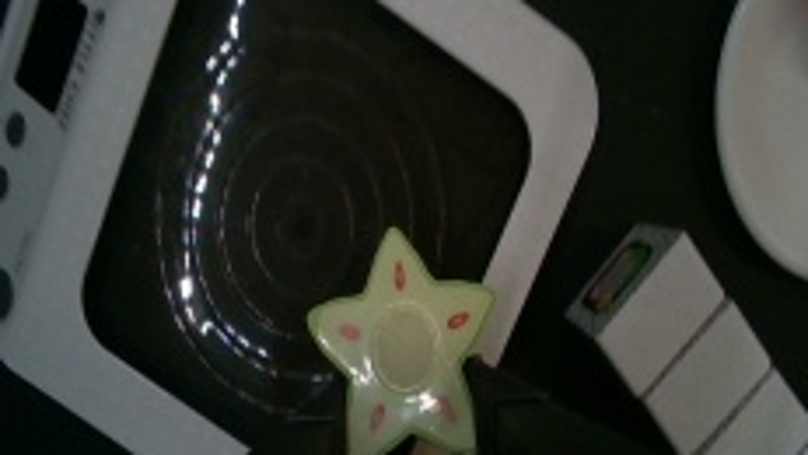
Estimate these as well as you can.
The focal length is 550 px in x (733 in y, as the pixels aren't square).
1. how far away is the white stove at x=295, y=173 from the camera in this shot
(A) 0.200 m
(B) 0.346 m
A
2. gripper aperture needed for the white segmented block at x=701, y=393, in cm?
2.1 cm
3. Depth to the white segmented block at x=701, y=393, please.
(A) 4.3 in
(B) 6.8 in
B
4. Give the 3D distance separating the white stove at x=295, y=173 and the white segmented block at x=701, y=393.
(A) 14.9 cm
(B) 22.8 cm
A
